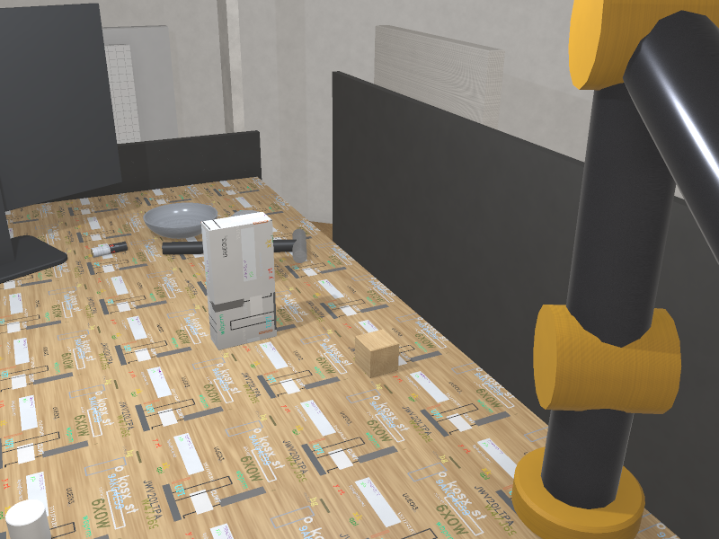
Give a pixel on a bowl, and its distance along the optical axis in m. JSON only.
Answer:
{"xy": [179, 219], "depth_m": 1.512}

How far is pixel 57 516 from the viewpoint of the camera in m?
0.746

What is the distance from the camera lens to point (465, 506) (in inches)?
30.27

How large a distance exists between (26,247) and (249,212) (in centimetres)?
48.5

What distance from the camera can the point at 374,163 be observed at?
5.595 ft

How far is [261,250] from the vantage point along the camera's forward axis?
3.356ft

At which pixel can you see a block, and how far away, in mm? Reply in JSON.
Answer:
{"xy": [377, 353], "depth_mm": 978}

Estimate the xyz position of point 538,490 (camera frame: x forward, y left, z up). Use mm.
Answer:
(742, -187, -231)

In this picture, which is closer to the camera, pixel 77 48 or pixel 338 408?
pixel 338 408

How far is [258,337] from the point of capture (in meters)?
1.077

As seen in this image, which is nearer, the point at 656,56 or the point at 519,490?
the point at 656,56

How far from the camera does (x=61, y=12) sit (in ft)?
4.164

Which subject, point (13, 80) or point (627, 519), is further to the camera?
point (13, 80)

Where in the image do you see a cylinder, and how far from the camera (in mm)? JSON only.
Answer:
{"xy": [28, 520], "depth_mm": 687}

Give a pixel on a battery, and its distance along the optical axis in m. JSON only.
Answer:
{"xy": [109, 249], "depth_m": 1.356}

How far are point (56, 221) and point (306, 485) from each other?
39.25 inches

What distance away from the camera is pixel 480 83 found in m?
2.008

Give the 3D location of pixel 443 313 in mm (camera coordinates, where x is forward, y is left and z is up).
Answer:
(1531, -181, -96)

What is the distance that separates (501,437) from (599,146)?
0.416 metres

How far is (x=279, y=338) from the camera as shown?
1.088m

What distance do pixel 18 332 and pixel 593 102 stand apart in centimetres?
90.2
